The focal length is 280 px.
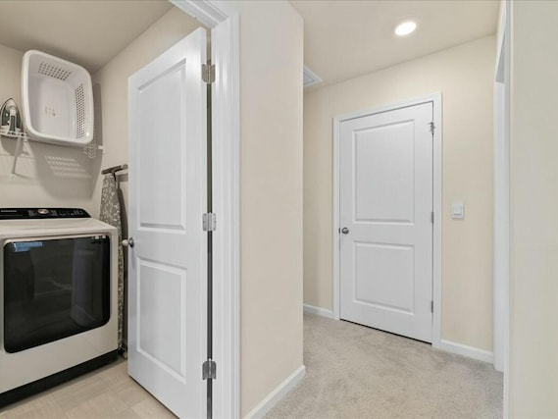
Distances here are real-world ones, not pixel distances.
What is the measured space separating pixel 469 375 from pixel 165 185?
2.31 meters

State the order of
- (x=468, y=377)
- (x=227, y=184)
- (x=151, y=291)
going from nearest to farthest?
(x=227, y=184), (x=151, y=291), (x=468, y=377)

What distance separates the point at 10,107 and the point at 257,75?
6.32 feet

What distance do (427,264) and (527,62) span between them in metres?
1.65

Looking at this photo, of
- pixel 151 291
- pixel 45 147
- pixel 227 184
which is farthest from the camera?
pixel 45 147

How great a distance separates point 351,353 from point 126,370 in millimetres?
1642

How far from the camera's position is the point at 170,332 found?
4.97 feet

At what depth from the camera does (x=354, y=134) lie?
281 centimetres

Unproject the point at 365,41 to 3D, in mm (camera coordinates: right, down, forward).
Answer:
(654, -1281, 2204)

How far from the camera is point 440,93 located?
2357mm

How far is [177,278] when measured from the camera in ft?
4.82

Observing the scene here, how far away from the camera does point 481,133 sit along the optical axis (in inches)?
85.9

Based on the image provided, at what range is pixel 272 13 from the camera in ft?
5.31

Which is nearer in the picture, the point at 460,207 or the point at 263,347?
the point at 263,347

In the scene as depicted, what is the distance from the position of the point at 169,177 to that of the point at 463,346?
8.08 feet

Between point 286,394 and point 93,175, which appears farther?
point 93,175

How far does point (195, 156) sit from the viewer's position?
1.37 metres

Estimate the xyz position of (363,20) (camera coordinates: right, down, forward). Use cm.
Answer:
(57, -128, 195)

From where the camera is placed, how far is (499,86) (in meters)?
2.03

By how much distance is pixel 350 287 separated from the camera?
2.84 meters

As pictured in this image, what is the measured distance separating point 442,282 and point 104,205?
2.79 metres

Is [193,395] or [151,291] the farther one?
[151,291]

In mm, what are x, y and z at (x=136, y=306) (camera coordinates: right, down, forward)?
(-900, 613, 1751)
